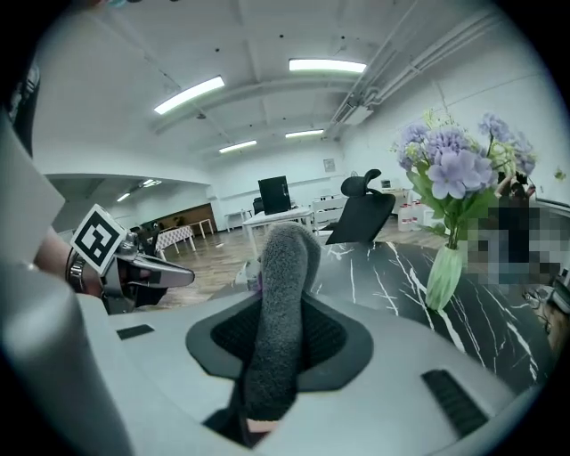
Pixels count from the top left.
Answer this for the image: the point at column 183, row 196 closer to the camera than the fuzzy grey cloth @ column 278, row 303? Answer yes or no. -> no
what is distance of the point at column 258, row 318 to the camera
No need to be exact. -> ~8 cm
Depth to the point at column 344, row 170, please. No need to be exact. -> ~519 cm
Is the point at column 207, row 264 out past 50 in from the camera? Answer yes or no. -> yes
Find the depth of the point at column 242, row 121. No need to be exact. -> ~327 cm
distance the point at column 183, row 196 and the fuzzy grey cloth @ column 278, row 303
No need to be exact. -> ~683 cm
